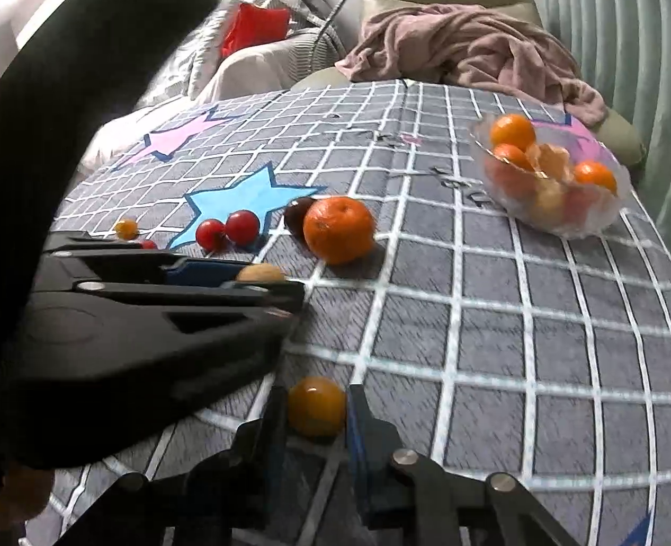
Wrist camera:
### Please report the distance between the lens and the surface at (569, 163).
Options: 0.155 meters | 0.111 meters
0.155 meters

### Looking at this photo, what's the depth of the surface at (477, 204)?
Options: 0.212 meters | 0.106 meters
0.212 meters

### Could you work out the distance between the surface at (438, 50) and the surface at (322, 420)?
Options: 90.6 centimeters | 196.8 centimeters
90.6 centimeters

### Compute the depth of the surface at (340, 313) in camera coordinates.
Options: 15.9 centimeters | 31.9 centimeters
15.9 centimeters

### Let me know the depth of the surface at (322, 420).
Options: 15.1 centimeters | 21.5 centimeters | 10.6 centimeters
10.6 centimeters

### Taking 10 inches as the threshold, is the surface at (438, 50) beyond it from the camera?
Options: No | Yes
Yes

